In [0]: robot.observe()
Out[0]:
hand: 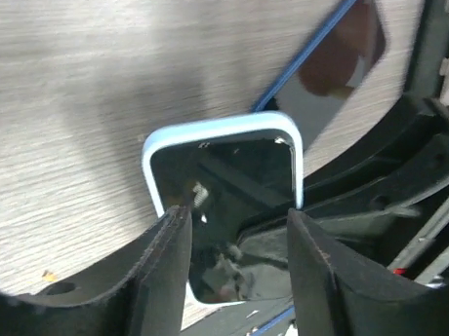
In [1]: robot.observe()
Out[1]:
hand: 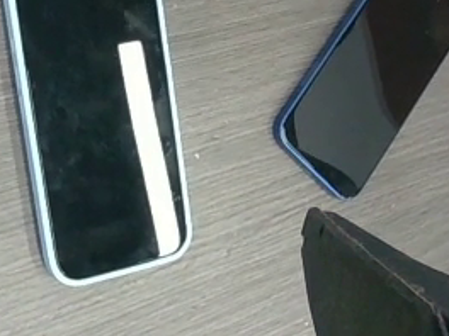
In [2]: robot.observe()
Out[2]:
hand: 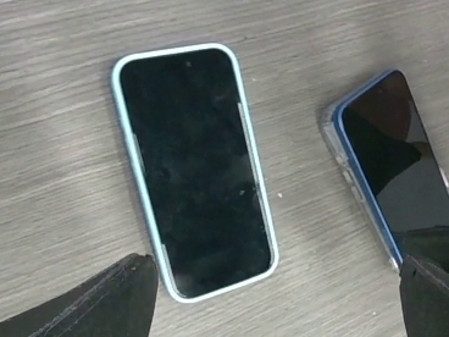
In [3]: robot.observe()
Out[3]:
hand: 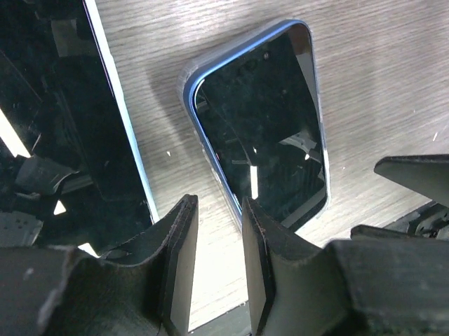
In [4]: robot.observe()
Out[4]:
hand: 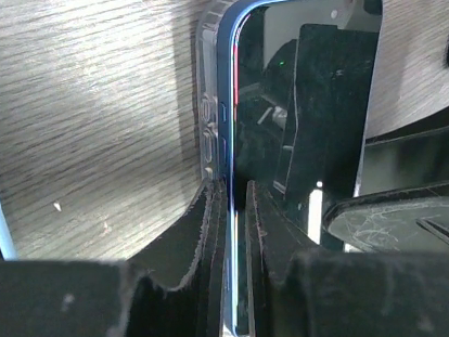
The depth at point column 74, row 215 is 13cm.
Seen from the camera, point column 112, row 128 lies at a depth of 13cm.
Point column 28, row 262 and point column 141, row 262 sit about 5cm from each other.
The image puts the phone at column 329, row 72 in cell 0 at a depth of 30cm.
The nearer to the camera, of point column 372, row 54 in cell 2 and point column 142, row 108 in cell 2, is point column 142, row 108 in cell 2.
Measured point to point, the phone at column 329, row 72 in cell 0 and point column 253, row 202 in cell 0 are 15cm apart.
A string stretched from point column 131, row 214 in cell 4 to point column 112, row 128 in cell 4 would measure 3cm.
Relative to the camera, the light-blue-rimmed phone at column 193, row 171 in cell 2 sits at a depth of 30cm.
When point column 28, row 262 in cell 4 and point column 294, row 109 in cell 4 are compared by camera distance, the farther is point column 294, row 109 in cell 4.
